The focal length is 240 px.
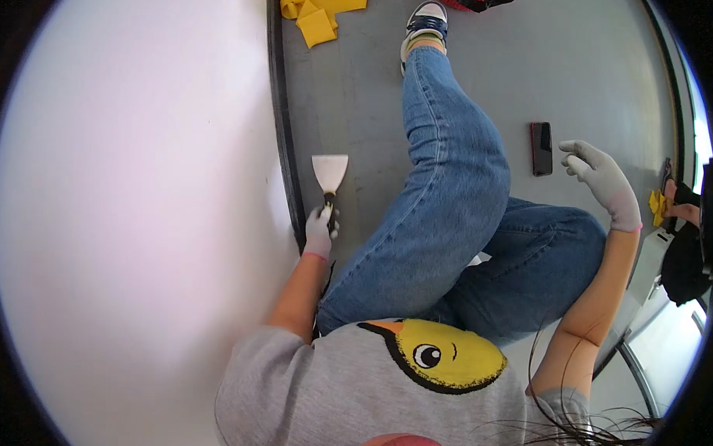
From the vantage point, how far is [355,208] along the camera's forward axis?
650mm

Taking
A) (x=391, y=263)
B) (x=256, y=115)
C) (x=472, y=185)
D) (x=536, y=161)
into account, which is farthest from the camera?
(x=536, y=161)

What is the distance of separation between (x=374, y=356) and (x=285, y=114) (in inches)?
22.22

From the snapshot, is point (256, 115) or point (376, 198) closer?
point (256, 115)

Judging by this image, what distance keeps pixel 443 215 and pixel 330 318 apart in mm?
265

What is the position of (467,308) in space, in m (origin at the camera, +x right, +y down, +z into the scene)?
(0.193, 0.148, 0.361)

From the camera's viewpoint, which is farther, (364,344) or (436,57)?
(436,57)

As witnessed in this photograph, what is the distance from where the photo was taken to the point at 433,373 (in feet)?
0.653

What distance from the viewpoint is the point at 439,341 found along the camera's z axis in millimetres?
250

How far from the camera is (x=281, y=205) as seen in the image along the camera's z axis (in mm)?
559

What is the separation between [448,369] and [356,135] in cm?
54.0

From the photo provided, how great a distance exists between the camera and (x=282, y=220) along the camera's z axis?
561 mm

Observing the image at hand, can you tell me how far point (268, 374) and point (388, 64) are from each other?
0.652m

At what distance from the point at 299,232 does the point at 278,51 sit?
499mm

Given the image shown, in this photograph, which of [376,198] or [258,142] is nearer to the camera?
[258,142]

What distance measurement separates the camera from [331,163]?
599 mm

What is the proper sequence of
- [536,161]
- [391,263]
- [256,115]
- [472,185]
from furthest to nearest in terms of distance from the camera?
1. [536,161]
2. [256,115]
3. [391,263]
4. [472,185]

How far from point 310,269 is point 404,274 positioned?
25.3 cm

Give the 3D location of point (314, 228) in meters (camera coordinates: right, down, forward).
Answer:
(-0.102, 0.013, 0.575)

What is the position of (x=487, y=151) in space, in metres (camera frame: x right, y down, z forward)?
(0.143, -0.078, 0.223)

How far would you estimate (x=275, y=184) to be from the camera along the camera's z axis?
0.529 m

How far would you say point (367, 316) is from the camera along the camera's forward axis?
344 millimetres

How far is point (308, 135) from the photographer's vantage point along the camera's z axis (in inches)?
23.37
